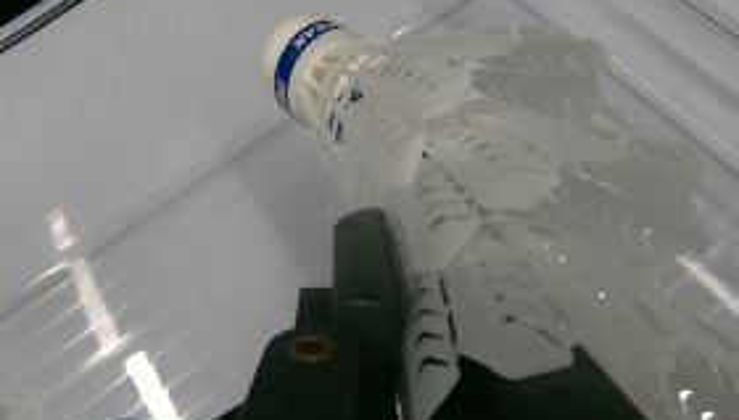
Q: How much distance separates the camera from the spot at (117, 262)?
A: 18.6 cm
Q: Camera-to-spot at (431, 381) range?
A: 7.5 cm
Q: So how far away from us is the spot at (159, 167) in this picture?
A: 20.2 cm
